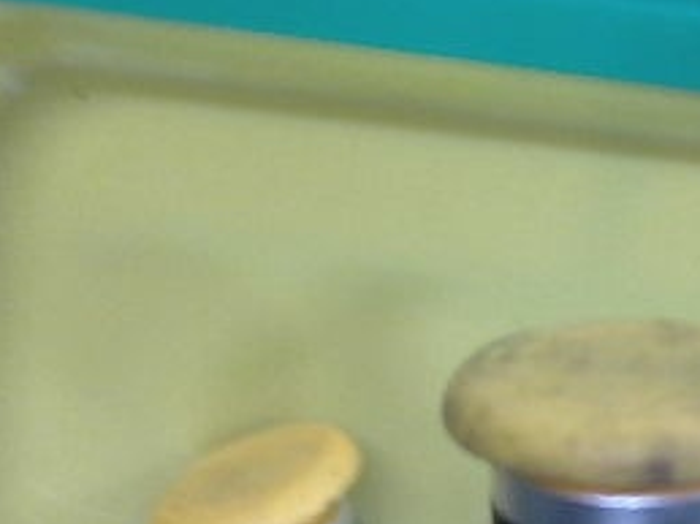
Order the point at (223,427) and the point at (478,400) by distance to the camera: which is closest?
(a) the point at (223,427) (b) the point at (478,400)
b
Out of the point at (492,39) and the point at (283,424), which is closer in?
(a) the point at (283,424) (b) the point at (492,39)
b
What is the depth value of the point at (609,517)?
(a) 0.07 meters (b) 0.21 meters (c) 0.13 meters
c
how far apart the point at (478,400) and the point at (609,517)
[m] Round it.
0.02 meters
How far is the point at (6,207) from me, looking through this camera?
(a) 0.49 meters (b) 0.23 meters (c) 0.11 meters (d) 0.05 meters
b
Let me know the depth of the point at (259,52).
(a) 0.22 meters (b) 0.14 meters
a
